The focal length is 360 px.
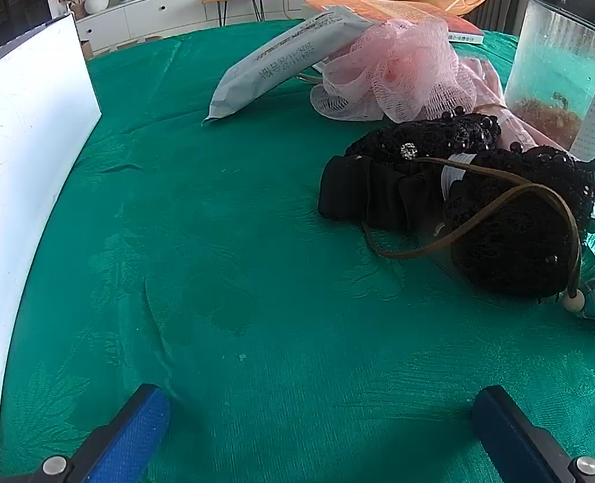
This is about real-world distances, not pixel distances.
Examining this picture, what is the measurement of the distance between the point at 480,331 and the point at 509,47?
1.584 feet

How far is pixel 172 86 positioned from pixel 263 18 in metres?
2.493

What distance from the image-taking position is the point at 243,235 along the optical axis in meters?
0.156

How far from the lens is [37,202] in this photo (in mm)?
164

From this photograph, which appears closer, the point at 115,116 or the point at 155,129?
the point at 155,129

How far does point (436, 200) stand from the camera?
0.464 feet

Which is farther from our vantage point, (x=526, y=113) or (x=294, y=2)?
(x=294, y=2)

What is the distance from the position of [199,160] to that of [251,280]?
9.3 centimetres

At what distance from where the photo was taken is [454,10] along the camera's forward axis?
145.8 centimetres

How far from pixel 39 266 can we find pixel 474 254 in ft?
0.667

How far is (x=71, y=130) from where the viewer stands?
203mm

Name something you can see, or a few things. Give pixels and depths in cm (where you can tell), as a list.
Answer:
- pink mesh puff [396,66]
- clear jar [577,66]
- grey-white packet [280,60]: 20.3 cm
- black beaded pouch [519,228]: 10.6 cm

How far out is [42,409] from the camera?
0.103 m

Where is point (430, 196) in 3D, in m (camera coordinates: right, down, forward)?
(0.055, -0.019, 0.141)

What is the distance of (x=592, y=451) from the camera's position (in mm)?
81

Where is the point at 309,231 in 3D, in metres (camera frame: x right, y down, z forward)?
(0.005, -0.004, 0.156)

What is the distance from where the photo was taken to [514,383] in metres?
0.105

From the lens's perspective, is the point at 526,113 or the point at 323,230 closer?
the point at 323,230
